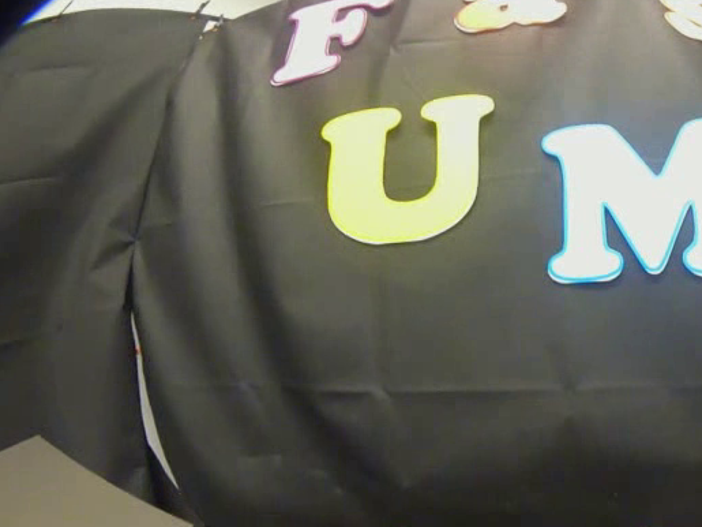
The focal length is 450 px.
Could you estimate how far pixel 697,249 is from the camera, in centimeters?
Close to 50.6 cm.
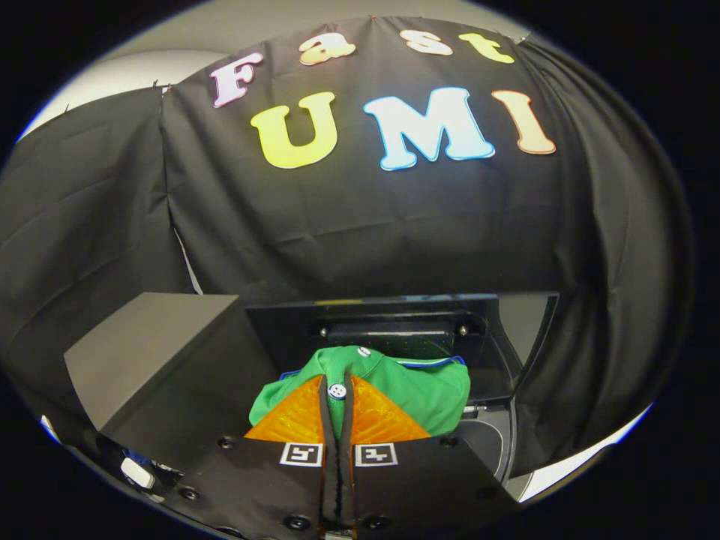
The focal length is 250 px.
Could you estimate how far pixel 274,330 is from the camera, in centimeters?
Close to 30.0 cm.
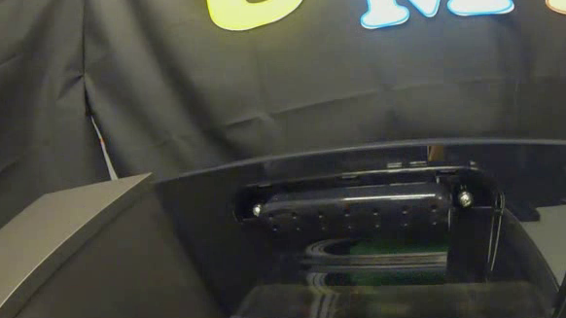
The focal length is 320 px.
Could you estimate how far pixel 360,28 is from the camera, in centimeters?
Close to 68.1 cm.
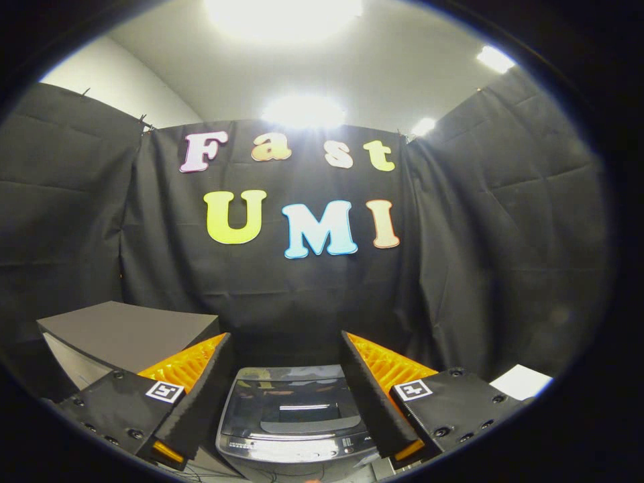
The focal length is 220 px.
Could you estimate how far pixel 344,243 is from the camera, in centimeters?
Close to 107.7 cm.
